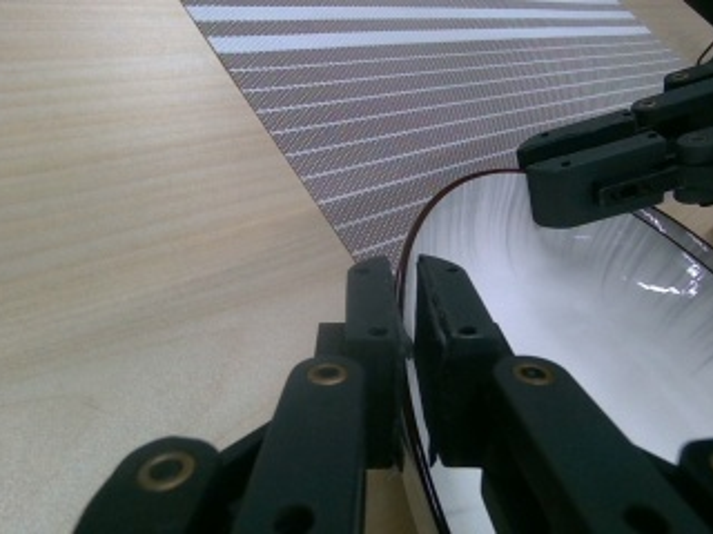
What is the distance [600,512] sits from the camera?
0.149 feet

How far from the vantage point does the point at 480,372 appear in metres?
0.077

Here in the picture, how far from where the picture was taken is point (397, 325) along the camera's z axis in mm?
83

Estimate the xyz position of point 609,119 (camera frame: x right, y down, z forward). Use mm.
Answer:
(87, -51, 166)

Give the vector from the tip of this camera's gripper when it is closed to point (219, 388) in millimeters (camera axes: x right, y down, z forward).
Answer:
(-49, 27, 25)

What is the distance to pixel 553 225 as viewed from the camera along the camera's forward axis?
16.1 cm

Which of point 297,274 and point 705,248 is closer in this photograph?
point 297,274

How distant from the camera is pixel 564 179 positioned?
14.6cm

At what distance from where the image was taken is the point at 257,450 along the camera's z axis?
0.067m

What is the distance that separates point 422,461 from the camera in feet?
0.265

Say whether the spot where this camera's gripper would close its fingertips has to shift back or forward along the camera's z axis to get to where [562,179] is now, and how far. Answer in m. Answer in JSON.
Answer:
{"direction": "forward", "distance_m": 0.033}

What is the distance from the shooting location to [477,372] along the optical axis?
7.7cm

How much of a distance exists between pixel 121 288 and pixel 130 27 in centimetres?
12.6

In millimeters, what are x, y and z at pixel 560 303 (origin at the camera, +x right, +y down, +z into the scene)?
(81, 15, 191)

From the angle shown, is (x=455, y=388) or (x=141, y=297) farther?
(x=141, y=297)

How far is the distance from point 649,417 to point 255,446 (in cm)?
17.5

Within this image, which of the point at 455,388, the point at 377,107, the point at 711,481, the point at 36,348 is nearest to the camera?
the point at 711,481

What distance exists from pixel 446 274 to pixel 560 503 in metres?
0.052

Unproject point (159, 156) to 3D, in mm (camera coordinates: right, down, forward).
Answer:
(-71, -40, 174)

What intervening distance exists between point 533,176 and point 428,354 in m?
0.097

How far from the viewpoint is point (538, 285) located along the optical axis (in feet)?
0.614

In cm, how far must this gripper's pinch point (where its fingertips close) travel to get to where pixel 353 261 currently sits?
6.9

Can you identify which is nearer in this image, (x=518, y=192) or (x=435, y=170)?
(x=518, y=192)

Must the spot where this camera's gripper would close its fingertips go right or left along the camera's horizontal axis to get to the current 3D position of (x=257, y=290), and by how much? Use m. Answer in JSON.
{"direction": "left", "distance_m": 0.042}

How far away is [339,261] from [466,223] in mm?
48

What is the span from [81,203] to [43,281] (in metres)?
0.030

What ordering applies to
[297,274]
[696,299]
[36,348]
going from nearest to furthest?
[36,348] < [297,274] < [696,299]
